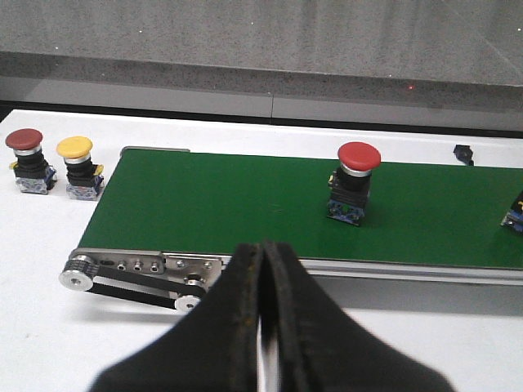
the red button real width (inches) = 1.5
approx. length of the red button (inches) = 3.1
